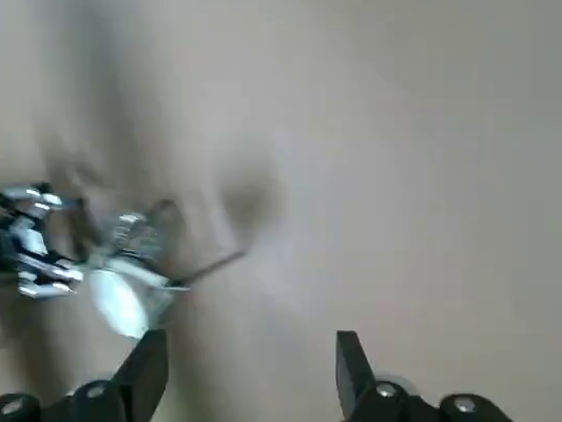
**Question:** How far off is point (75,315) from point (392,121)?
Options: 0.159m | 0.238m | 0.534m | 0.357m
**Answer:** 0.534m

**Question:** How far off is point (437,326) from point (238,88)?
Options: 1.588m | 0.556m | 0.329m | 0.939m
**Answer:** 0.329m

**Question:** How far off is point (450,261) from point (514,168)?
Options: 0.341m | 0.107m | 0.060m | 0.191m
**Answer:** 0.107m

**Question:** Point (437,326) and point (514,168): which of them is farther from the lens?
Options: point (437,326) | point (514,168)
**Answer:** point (437,326)

